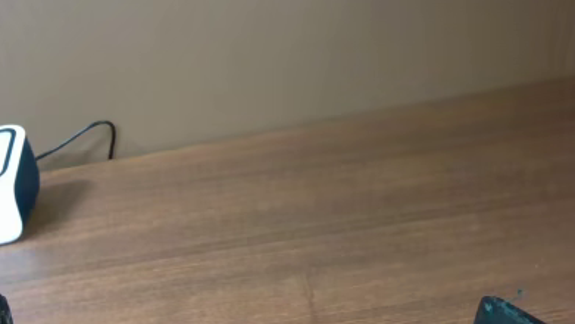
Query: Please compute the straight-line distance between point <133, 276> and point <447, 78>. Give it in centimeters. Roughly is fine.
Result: approx. 48 cm
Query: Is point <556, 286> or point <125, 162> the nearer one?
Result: point <556, 286>
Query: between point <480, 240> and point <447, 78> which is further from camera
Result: point <447, 78>
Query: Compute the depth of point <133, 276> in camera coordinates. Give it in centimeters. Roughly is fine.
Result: approx. 41 cm
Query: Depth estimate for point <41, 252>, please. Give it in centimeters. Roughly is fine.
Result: approx. 45 cm
